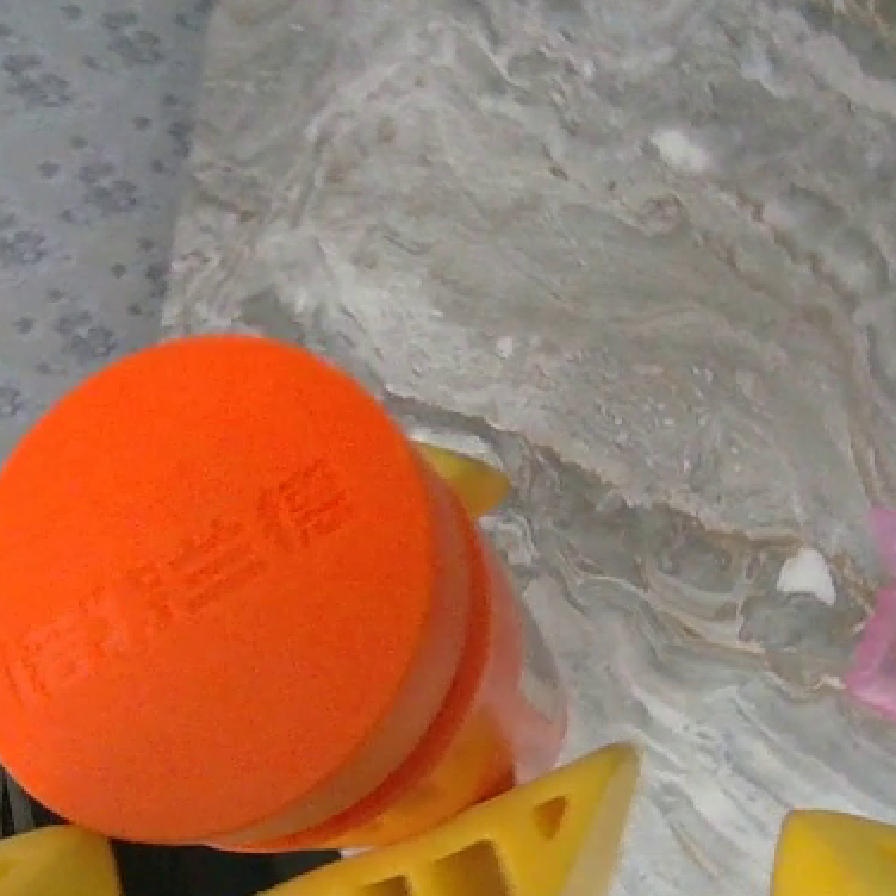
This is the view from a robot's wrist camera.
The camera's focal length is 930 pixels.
Suppose a sound pulse were emitted from the camera. Which would it hit later, the orange cap near 210,623 or the small white fleck near 677,151?
A. the small white fleck
B. the orange cap
Answer: A
After a vertical cut through the gripper's center, which piece, left or right, should I keep to hold on to the small white fleck near 677,151?
A. right
B. left
Answer: A
If someone behind the camera can't find the orange cap near 210,623, should I say check to the right or left of the small white fleck near 677,151?
A. left
B. right
Answer: A
Because of the orange cap near 210,623, which side of the frame is the risky lane, left or right?
A. left
B. right
Answer: A
